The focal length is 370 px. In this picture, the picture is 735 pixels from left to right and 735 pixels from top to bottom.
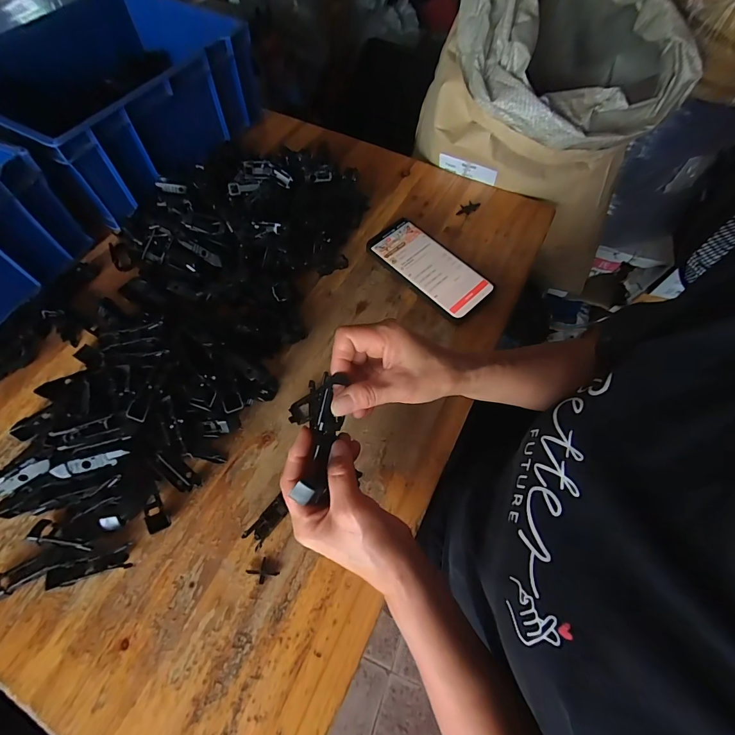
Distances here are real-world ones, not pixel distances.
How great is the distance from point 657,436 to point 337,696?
0.295 meters

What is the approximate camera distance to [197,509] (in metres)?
0.348

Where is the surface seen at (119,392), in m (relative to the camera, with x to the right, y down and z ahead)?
(-0.249, 0.025, 0.369)

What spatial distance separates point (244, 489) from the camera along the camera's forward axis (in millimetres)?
356

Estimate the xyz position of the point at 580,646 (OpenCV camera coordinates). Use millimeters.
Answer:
(104, 137, 180)

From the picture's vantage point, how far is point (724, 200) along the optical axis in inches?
28.85

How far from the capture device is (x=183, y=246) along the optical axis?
443mm

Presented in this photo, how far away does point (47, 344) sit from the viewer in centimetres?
42.0

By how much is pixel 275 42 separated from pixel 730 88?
1.001m

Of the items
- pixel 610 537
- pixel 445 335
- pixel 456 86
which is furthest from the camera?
pixel 456 86

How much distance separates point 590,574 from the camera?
191mm

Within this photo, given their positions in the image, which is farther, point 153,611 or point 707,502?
point 153,611

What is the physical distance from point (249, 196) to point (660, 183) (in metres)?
0.788

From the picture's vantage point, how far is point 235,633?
0.303m

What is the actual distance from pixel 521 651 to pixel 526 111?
0.546 m

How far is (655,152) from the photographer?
2.218 ft

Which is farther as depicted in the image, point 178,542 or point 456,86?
point 456,86

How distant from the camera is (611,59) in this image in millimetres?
623

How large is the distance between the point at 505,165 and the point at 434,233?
0.485ft

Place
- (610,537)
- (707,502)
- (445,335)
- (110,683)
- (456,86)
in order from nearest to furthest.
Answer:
(707,502) < (610,537) < (110,683) < (445,335) < (456,86)

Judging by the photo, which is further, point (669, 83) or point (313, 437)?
point (669, 83)

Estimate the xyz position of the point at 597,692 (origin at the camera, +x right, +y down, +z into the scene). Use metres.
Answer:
(0.105, 0.148, 0.168)

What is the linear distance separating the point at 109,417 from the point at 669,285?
3.850 feet
